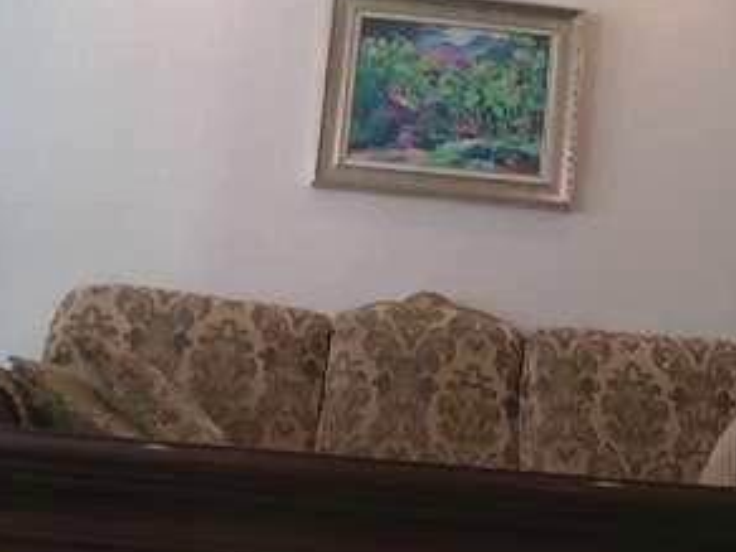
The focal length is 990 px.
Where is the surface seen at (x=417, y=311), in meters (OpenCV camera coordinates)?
(0.138, 0.100, 2.701)

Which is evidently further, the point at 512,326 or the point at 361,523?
the point at 512,326

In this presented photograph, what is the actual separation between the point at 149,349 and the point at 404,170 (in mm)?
943

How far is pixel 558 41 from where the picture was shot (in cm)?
308.1

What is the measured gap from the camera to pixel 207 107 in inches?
121.27

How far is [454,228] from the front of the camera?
2.987 m

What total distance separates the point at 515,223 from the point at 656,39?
0.752 m

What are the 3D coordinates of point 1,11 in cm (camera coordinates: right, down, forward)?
(-110.9, -80.0, 315.6)

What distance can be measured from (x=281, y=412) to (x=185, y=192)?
0.824 metres

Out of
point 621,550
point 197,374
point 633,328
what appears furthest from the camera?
point 633,328

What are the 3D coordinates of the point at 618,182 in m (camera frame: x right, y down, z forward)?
(0.770, -0.284, 3.002)

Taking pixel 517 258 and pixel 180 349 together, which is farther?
pixel 517 258

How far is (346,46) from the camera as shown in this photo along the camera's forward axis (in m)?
3.097

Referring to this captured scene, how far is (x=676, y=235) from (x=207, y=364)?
144.8 cm

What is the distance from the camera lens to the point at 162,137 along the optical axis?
120.62 inches

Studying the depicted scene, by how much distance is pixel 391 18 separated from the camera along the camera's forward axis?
3110 millimetres

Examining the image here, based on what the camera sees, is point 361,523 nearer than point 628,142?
Yes

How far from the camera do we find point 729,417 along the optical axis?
2.490 meters

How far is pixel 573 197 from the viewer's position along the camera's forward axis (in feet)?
9.787

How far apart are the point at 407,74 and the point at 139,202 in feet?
2.935

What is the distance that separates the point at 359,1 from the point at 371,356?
3.845 ft

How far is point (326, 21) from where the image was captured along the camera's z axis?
312.9cm

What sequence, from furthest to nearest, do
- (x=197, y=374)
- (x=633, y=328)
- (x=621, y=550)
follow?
1. (x=633, y=328)
2. (x=197, y=374)
3. (x=621, y=550)
